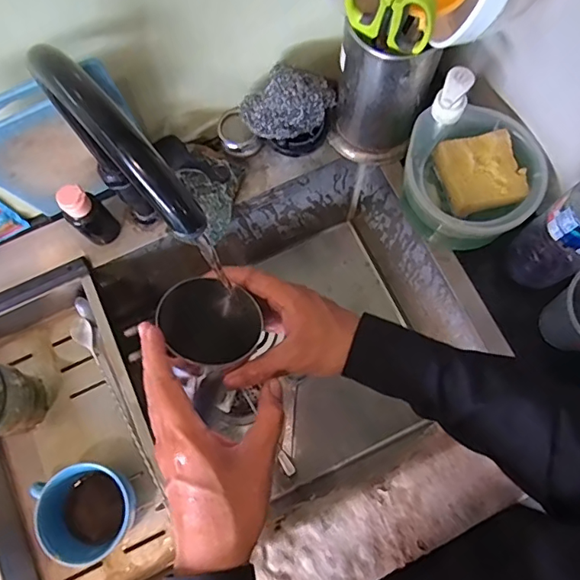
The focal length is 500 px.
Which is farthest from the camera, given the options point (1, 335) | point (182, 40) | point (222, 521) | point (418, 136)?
point (1, 335)

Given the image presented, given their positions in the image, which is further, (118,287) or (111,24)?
(118,287)

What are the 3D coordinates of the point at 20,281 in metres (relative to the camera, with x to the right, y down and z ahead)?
(-0.306, -0.009, 0.567)

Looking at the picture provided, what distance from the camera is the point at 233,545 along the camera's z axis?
12.74 inches

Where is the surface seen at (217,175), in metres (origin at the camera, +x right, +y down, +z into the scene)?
(-0.078, -0.121, 0.532)

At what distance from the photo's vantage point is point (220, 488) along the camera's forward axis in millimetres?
331

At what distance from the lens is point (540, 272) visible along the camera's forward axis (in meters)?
0.53

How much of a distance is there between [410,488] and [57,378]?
422 millimetres

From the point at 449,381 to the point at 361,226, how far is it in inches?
16.36

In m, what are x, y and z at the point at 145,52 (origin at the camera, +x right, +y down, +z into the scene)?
(-0.131, -0.215, 0.452)

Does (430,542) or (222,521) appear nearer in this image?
(222,521)

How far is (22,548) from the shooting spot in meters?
0.54

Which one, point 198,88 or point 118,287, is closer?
point 198,88

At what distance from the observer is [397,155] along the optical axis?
0.60 metres

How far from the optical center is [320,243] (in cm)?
77.9

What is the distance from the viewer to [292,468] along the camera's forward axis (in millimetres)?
702

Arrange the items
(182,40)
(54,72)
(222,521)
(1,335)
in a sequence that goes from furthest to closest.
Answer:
(1,335), (182,40), (222,521), (54,72)

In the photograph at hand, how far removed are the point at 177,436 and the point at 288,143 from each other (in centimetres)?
36.5

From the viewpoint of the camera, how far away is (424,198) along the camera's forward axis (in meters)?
0.51

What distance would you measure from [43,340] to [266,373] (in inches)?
13.42

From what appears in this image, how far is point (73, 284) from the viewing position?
59.1 centimetres

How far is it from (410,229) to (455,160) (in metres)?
0.11

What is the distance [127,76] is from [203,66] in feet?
0.25
